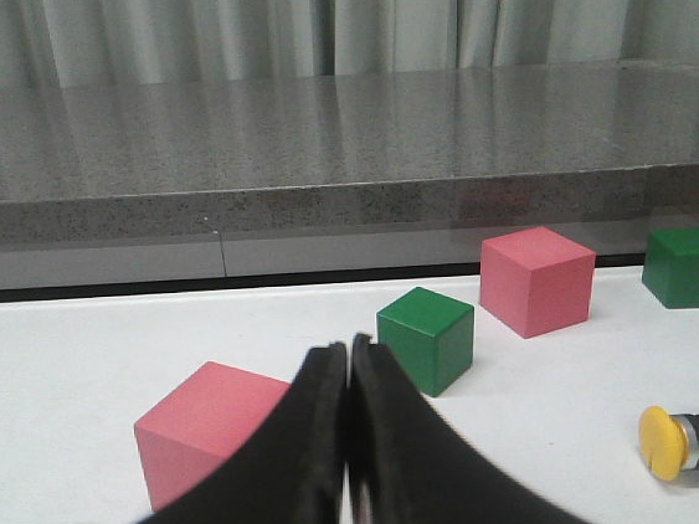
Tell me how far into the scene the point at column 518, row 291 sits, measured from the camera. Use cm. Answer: Roughly 45.9 cm from the viewpoint.
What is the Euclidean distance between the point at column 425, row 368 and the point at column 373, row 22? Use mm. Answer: roughly 865 mm
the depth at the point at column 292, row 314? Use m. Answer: Around 0.516 m.
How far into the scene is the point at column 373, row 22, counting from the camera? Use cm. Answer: Depth: 110.4 cm.
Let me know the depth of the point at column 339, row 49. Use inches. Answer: Roughly 42.8 in.
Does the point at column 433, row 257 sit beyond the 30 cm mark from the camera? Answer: Yep
